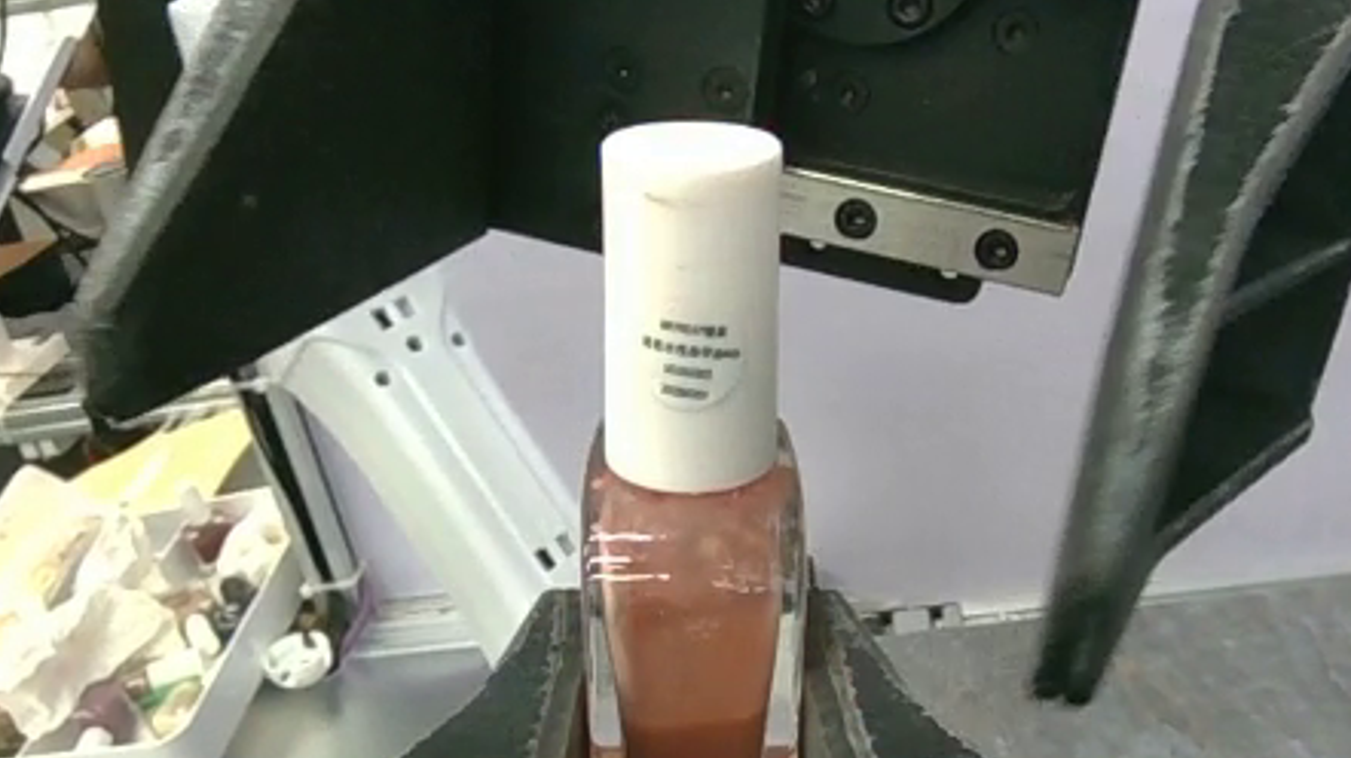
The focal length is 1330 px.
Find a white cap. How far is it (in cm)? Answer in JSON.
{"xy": [692, 169], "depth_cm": 10.7}
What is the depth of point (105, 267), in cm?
12.3
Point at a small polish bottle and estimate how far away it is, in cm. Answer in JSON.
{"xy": [692, 499], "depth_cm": 11.7}
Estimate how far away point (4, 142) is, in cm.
60.0
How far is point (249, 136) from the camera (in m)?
0.134
